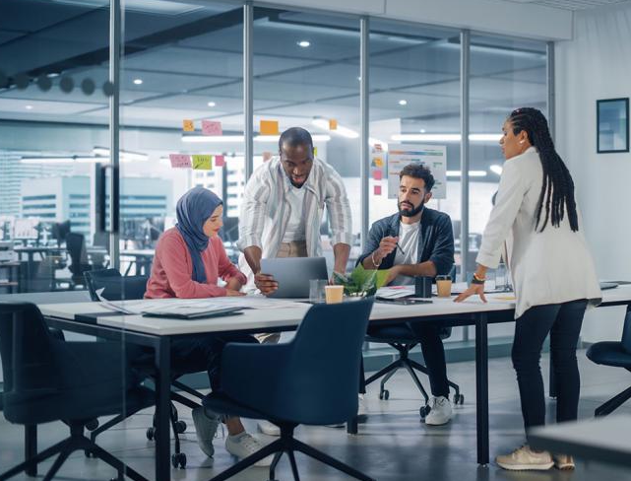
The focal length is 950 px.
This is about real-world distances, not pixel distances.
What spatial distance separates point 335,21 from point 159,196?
6.10 feet

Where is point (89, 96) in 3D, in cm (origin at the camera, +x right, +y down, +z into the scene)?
(-77, -49, 324)

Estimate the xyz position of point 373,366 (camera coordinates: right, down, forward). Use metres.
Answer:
(0.42, 0.92, 6.91)

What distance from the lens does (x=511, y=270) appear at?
4.22 meters

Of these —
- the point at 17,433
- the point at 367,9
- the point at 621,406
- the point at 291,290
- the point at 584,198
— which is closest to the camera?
the point at 17,433

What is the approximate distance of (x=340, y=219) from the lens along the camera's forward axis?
5.37 m

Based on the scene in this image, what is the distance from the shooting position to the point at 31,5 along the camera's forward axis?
3.12 m

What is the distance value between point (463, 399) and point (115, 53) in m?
3.48

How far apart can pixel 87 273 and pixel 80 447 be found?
63cm

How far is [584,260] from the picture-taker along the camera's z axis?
13.5 ft

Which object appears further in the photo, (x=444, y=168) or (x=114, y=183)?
(x=444, y=168)

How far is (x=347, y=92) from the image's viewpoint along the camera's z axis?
7058 mm

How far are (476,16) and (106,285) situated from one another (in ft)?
15.6

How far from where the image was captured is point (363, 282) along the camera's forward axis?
420 cm

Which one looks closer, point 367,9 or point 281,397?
point 281,397

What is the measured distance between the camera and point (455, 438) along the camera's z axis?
484cm

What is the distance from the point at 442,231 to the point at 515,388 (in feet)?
4.98

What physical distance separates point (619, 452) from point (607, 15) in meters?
7.22

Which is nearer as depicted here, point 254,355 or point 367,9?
point 254,355

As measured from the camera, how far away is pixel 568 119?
825cm

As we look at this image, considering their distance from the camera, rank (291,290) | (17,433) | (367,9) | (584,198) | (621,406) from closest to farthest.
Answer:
(17,433) → (291,290) → (621,406) → (367,9) → (584,198)

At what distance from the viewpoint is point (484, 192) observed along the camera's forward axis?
789 centimetres

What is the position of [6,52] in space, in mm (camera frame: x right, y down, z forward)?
(-1010, -613, 3096)
